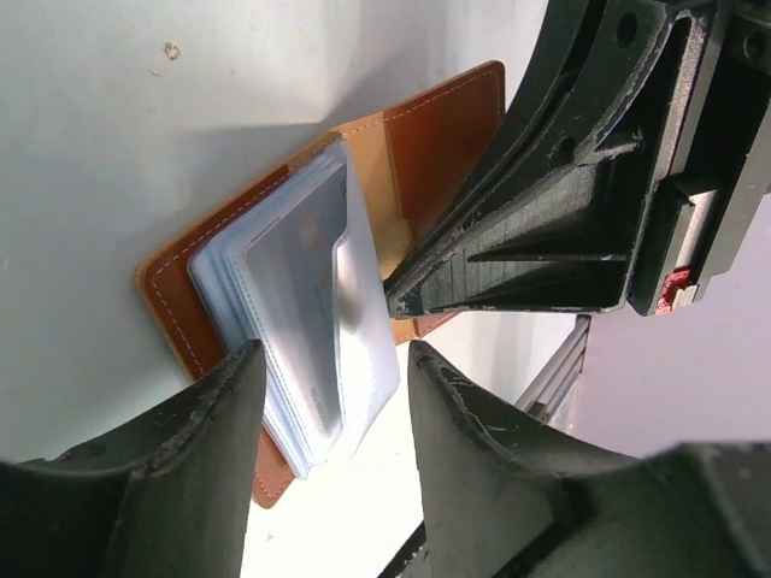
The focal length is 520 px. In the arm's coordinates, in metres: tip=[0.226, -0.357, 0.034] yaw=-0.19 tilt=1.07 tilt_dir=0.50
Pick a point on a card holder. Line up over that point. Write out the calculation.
Card holder: at (417, 143)
Going straight down, the gripper lands at: (296, 341)
Gap right in the picture ≈ 0.066 m
Gap up in the picture ≈ 0.056 m
Picture right, in the arm's axes = (cos(yaw), sin(yaw)) = (cos(-0.19), sin(-0.19)) = (0.982, -0.189)
Picture up, in the arm's axes = (-sin(yaw), cos(yaw)) = (0.189, 0.982)
Move = gap right × picture right + gap up × picture up = 0.066 × (0.982, -0.189) + 0.056 × (0.189, 0.982) = (0.075, 0.043) m
New position = tip + move = (0.226, -0.357) + (0.075, 0.043) = (0.301, -0.314) m
Length of the move = √(0.075² + 0.043²) = 0.086 m
Lined up already (within 0.02 m)? 0.086 ≥ 0.02, so no
